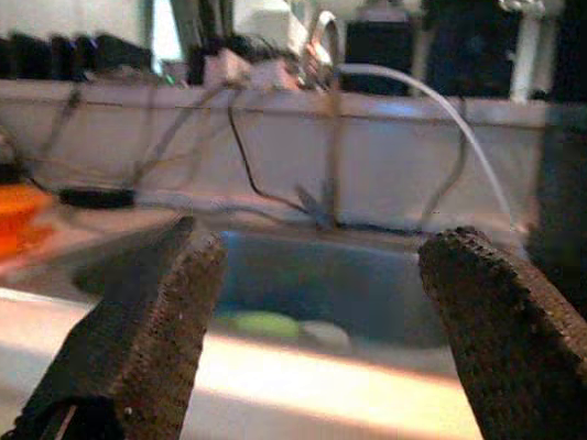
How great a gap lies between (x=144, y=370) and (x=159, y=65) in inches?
41.70

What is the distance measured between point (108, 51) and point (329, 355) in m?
0.841

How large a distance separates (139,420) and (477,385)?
5.8 cm

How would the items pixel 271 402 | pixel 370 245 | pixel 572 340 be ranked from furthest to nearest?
pixel 370 245 → pixel 271 402 → pixel 572 340

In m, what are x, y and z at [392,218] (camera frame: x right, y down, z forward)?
(0.172, -0.003, 0.772)

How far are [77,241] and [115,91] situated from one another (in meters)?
0.360

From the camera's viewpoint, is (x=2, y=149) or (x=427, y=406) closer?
(x=427, y=406)

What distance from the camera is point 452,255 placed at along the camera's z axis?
92 mm

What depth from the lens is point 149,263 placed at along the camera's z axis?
0.260ft

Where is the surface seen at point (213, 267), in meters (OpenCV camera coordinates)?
(-0.017, 0.010, 0.097)

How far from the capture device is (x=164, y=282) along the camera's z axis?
0.237 feet

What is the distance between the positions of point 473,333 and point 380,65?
0.802 m

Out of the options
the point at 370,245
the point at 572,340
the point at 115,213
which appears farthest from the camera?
the point at 115,213

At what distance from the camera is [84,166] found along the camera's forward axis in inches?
36.10

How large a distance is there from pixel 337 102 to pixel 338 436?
55.1cm

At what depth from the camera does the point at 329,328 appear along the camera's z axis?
0.625 meters

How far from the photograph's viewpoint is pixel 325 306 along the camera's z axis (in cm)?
71.7

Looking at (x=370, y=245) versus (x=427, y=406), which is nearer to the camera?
(x=427, y=406)

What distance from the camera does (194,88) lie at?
31.76 inches

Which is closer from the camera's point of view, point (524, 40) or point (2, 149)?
point (524, 40)

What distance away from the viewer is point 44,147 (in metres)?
0.936

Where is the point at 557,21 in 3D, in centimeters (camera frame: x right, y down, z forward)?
(33.4, -25.2, 54.9)

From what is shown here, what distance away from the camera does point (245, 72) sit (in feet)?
2.670
